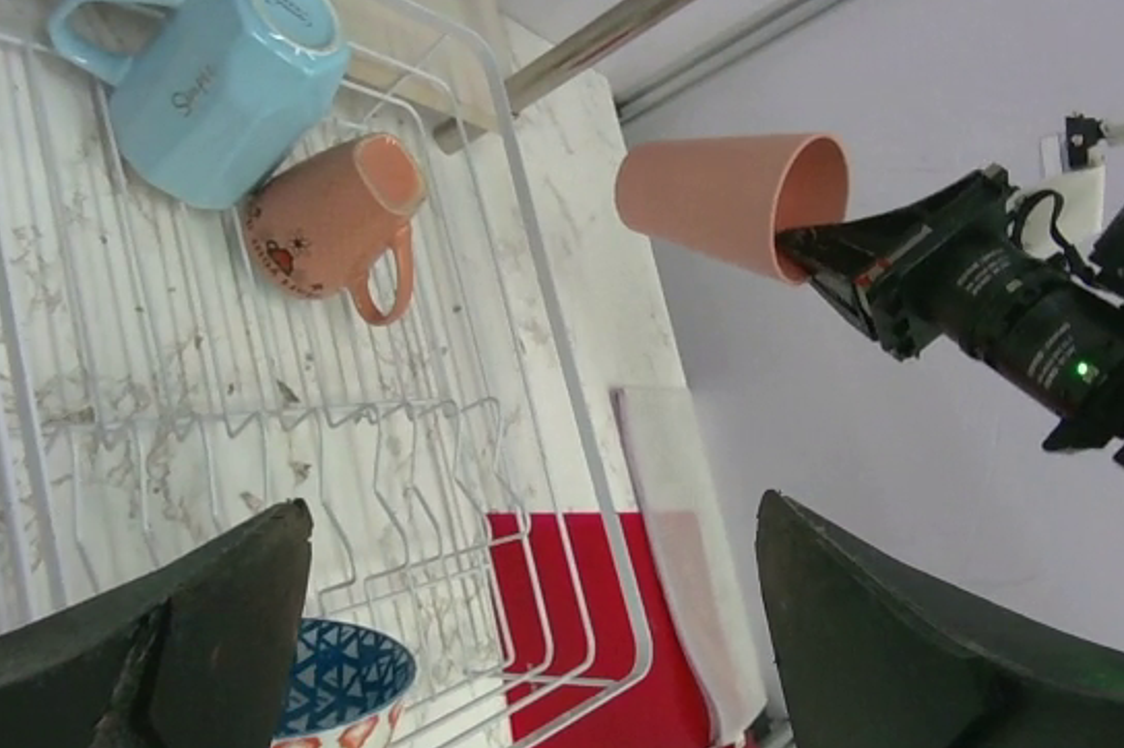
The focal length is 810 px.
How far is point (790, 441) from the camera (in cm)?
86.6
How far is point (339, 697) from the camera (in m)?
0.359
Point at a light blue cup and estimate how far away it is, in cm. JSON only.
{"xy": [242, 69], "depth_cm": 34.7}
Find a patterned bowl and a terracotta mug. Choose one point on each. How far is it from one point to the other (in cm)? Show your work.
Patterned bowl: at (352, 674), depth: about 36.0 cm
Terracotta mug: at (325, 220), depth: about 40.5 cm
Offset across the image: about 21.5 cm
Depth offset = 40.5 - 36.0 = 4.5 cm
Total distance = sqrt(offset across the image^2 + depth offset^2) = sqrt(21.5^2 + 4.5^2) = 22.0 cm
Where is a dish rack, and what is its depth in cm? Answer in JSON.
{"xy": [100, 393], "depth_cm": 37.6}
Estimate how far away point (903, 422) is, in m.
0.795
